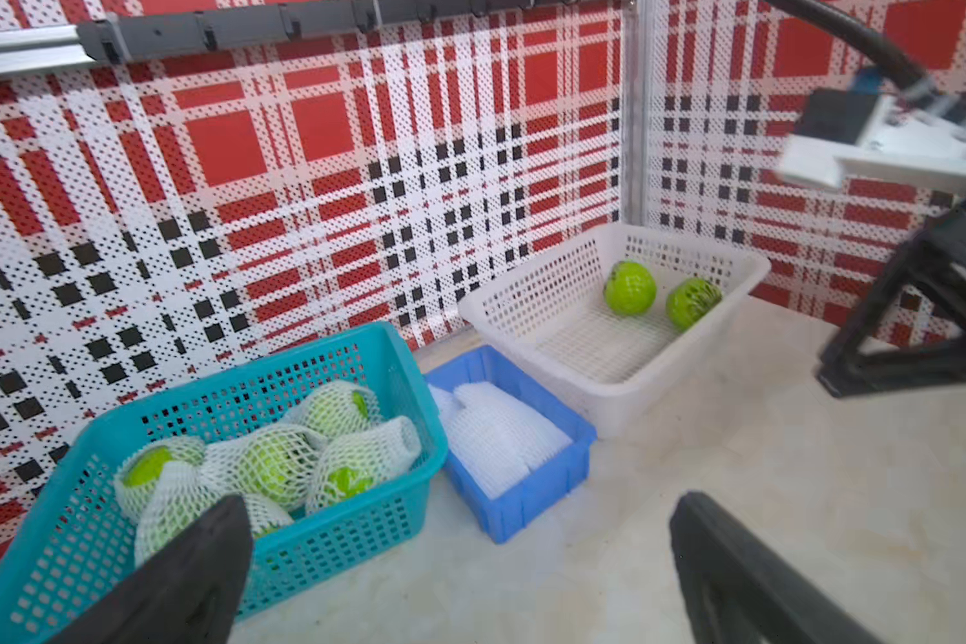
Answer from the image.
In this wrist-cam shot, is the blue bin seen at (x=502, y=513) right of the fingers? yep
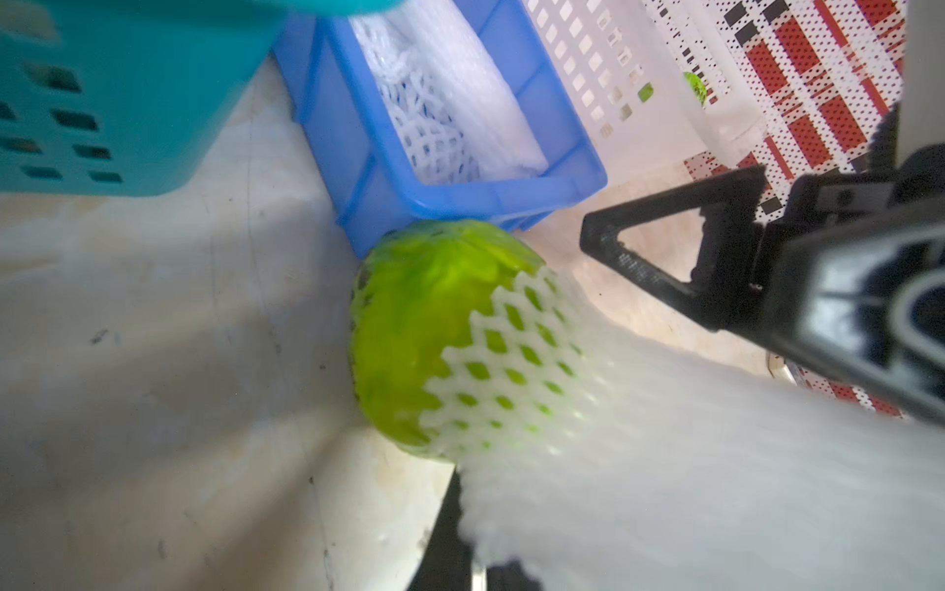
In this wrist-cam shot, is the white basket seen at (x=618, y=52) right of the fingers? yep
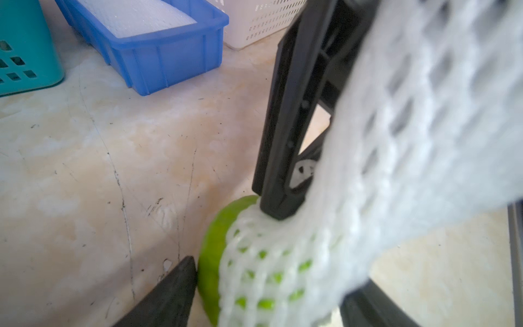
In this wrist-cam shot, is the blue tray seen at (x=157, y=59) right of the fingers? nope
